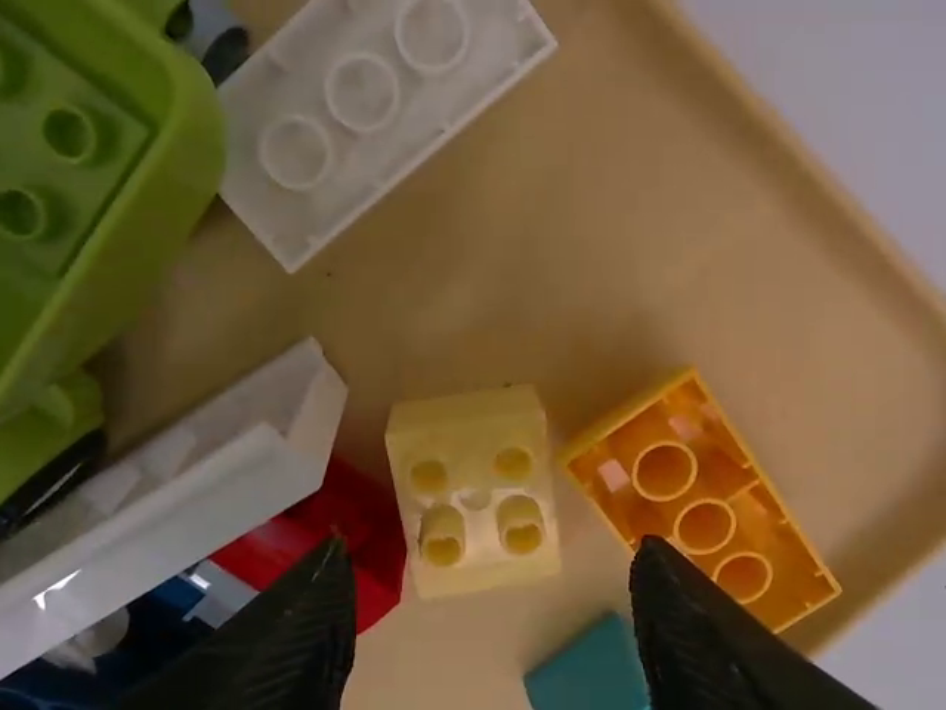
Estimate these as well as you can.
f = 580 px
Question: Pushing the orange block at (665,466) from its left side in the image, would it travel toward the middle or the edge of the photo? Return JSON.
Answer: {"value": "the edge"}

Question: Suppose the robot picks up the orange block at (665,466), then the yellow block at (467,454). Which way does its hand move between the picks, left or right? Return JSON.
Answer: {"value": "left"}

